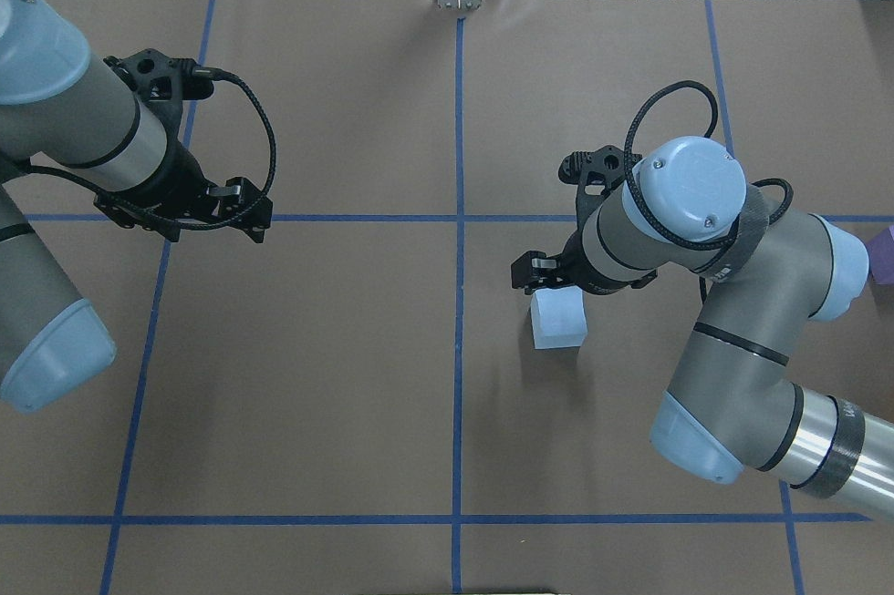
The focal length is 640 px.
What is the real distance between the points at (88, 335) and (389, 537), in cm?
44.5
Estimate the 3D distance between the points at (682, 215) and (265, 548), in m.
0.60
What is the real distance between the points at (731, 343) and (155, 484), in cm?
67.0
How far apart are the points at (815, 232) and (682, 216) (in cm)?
11.7
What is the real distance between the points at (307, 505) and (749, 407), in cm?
52.0
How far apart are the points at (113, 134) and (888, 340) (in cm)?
91.2
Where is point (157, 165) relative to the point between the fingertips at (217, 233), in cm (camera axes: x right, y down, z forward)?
2.5, -3.6, -17.8
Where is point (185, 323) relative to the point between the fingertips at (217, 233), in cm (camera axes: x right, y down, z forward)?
-10.7, 10.3, 16.2
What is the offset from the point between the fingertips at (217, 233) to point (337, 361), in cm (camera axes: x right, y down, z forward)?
9.5, 15.0, 14.9
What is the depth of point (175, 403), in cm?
80.1
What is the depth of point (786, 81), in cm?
98.9
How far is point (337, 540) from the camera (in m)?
0.75
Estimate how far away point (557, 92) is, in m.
0.98
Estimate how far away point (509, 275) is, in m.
0.87
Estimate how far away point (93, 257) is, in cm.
86.6
